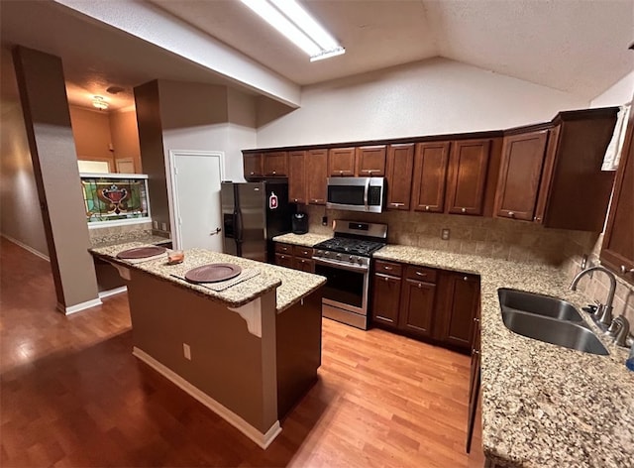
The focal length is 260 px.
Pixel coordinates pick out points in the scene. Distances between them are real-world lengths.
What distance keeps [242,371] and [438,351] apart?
2.05 meters

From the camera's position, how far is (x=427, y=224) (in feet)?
10.4

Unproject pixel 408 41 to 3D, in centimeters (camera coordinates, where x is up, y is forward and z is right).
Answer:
(189, 257, 90)

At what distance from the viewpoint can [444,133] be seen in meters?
2.94

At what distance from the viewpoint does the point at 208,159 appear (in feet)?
13.1

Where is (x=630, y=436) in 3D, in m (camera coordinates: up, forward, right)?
(-0.63, 0.82, 0.97)

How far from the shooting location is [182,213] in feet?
13.0

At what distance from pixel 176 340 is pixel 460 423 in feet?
7.33

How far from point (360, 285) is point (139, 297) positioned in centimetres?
219

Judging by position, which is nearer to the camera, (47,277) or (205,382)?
(205,382)

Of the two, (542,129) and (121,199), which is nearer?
(542,129)

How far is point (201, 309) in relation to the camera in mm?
1827

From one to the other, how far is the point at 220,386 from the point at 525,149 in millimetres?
3056

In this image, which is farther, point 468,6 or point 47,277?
point 47,277

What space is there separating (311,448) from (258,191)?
111 inches

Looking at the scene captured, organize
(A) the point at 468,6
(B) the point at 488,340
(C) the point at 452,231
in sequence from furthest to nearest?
1. (C) the point at 452,231
2. (A) the point at 468,6
3. (B) the point at 488,340

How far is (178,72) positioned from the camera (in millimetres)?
3340

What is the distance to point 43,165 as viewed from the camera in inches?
115

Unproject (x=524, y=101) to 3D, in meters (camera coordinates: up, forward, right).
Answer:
(1.27, 2.53, 2.00)

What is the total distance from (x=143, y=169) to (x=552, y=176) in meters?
5.04

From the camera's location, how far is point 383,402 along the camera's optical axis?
2.09m

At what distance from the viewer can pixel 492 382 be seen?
1041mm

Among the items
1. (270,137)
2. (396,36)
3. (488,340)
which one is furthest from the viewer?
(270,137)
